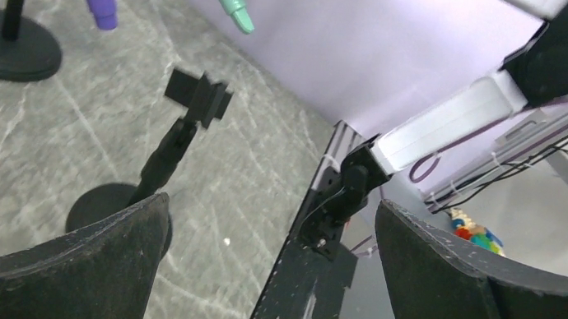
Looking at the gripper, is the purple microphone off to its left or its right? Left
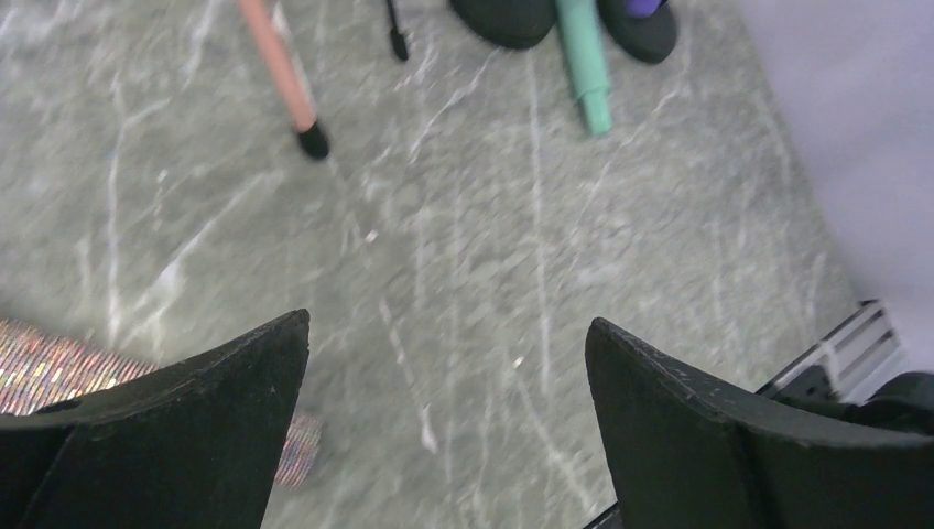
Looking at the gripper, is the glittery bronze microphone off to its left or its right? Left
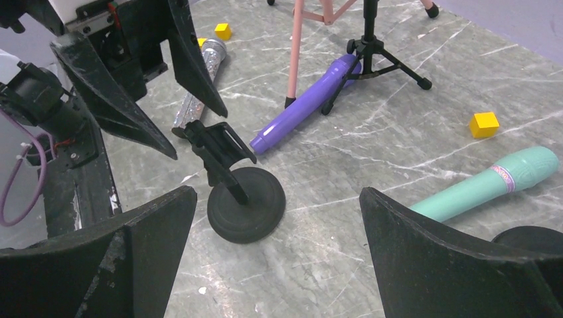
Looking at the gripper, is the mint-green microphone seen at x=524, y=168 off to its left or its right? Right
